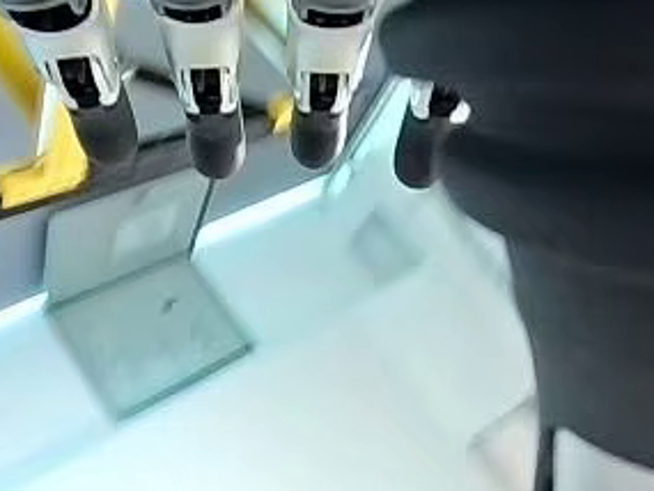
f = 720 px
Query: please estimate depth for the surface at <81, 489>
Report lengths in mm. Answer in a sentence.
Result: The surface at <81, 489> sits 1604mm from the camera.
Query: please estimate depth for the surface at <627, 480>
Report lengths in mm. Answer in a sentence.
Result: The surface at <627, 480> sits 69mm from the camera.
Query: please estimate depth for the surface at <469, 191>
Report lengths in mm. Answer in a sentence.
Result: The surface at <469, 191> sits 67mm from the camera.
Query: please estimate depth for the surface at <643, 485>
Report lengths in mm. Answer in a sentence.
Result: The surface at <643, 485> sits 68mm from the camera.
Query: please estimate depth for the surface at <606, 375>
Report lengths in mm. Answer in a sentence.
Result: The surface at <606, 375> sits 66mm from the camera.
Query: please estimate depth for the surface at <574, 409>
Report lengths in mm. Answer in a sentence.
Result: The surface at <574, 409> sits 71mm from the camera.
